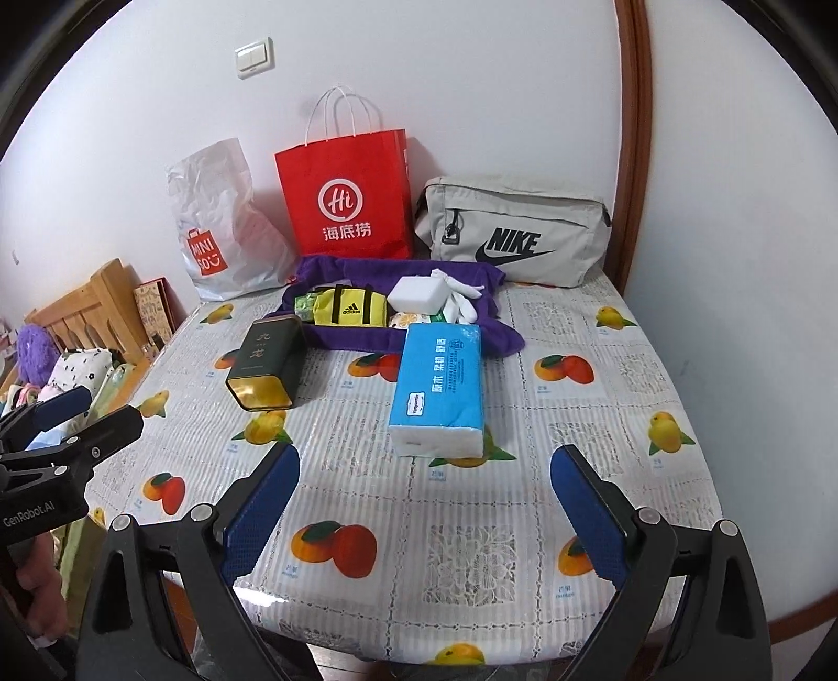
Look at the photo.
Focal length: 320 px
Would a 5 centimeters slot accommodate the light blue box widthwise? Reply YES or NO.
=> NO
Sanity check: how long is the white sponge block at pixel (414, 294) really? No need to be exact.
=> 8 centimeters
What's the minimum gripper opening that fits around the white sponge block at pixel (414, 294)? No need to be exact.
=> 6 centimeters
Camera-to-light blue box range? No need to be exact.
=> 30 centimeters
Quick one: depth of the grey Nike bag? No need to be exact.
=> 51 centimeters
